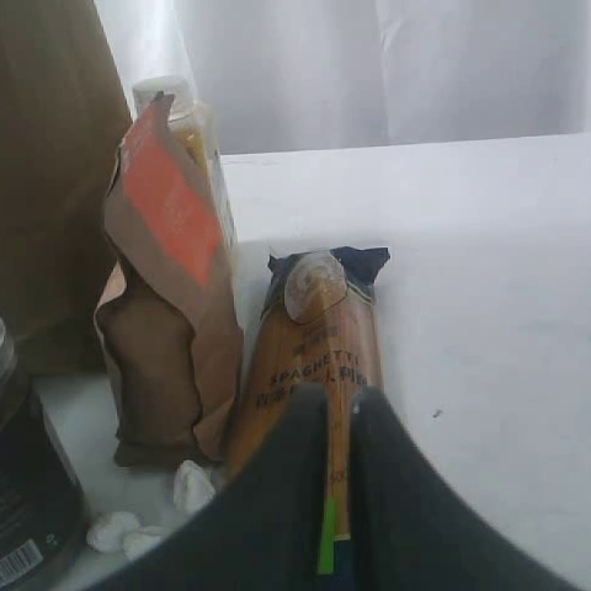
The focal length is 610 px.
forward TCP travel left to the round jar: 10.5 cm
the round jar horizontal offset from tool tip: left: 13.4 cm
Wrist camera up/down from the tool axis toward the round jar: down
